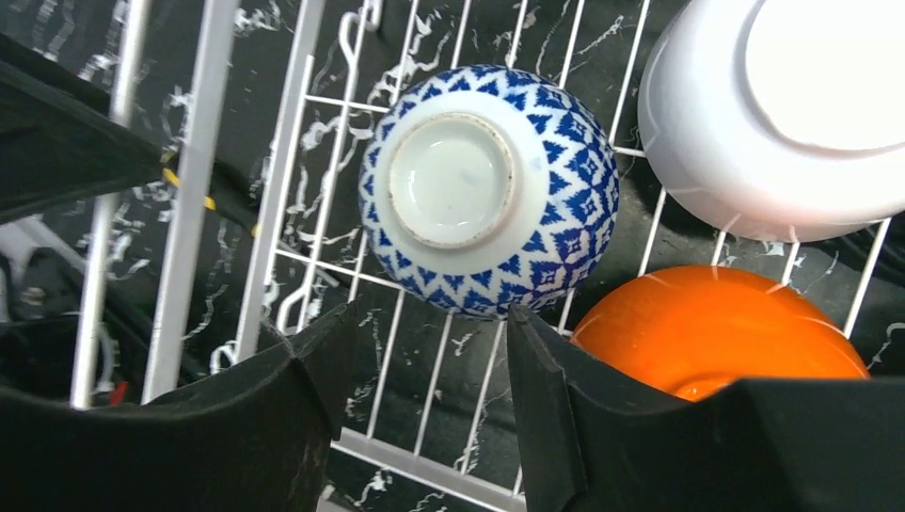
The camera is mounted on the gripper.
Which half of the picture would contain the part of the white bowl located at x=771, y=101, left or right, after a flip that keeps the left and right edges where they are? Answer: right
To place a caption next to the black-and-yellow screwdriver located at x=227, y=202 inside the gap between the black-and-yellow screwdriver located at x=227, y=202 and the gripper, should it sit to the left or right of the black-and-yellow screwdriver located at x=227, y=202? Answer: right
